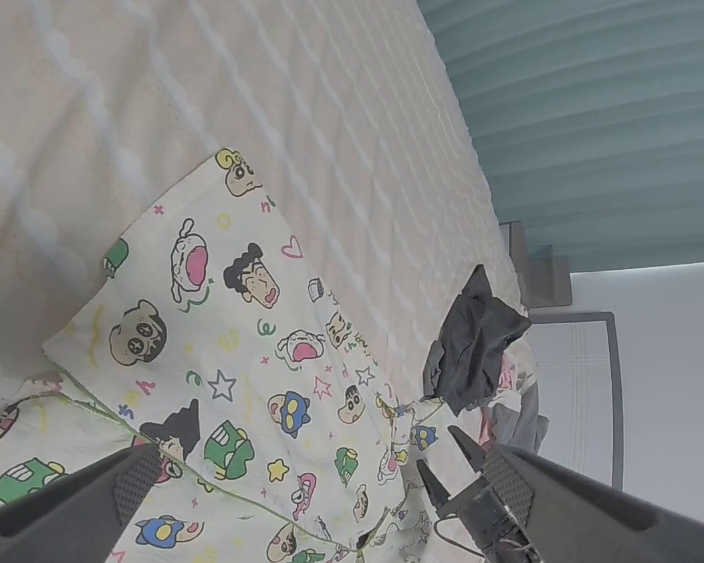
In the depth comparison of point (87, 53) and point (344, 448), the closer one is point (87, 53).
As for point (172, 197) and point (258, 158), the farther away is point (258, 158).
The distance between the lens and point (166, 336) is 21.5 cm.
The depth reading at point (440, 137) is 81.8 cm.
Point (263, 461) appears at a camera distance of 27.5 cm.
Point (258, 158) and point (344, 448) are 33.3 cm apart.
